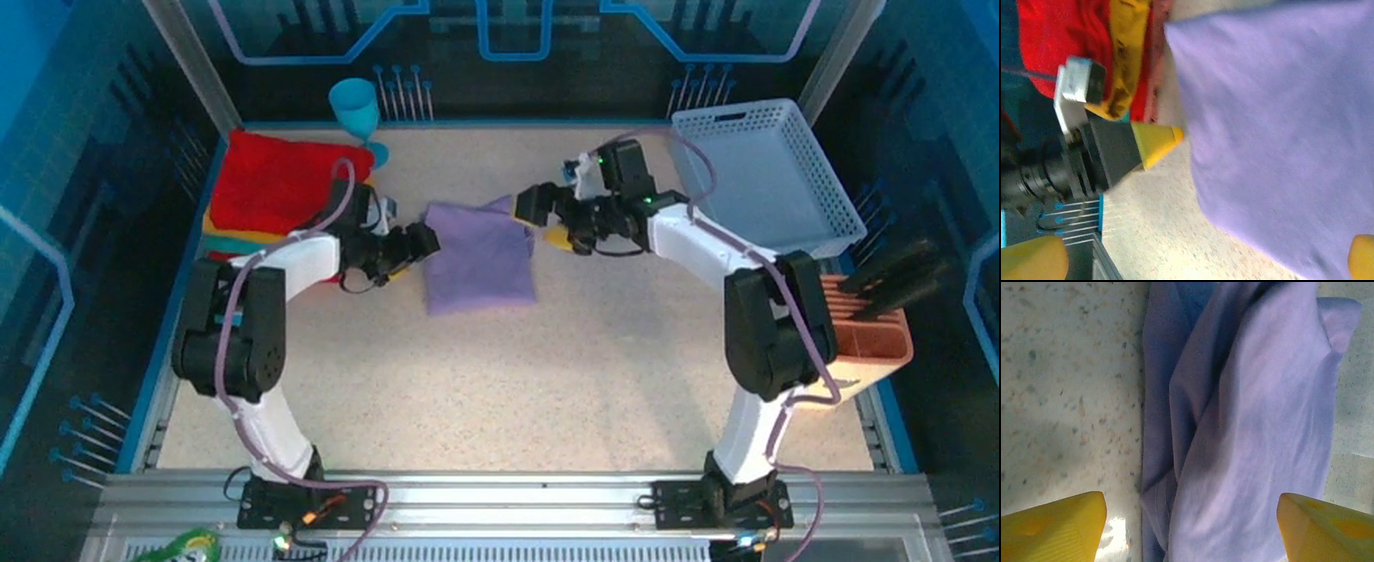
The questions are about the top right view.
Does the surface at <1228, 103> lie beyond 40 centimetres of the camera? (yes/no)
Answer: No.
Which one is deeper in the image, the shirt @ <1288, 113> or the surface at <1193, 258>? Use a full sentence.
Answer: Depth comparison of the surface at <1193, 258> and the shirt @ <1288, 113>: the farther is the surface at <1193, 258>.
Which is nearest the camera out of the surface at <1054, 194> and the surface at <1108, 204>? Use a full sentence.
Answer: Between the surface at <1054, 194> and the surface at <1108, 204>, the one that comes first in depth is the surface at <1054, 194>.
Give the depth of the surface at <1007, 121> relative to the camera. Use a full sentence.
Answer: The distance between the lens and the surface at <1007, 121> is 27.8 centimetres.
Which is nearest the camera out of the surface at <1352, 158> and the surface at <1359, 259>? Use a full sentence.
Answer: Between the surface at <1359, 259> and the surface at <1352, 158>, the nearer to the camera turns out to be the surface at <1359, 259>.
